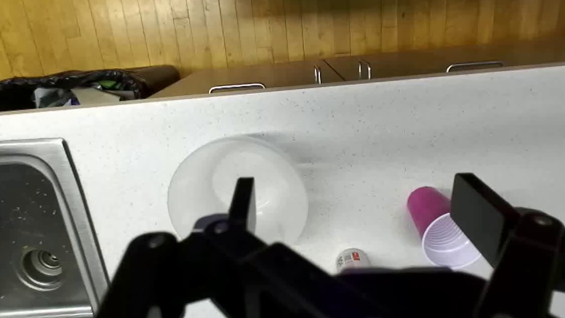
Question: How far does the spot at pixel [117, 56] lie from the point of view of this shot? (in m)
Answer: 1.397 meters.

Question: The spot at pixel [414, 217] from the spot at pixel [378, 133], distance? (in m)
Answer: 0.142 meters.

Question: what's the real distance the spot at pixel [295, 93] to the spot at pixel [117, 56]
(in m)
Answer: 1.104 meters.

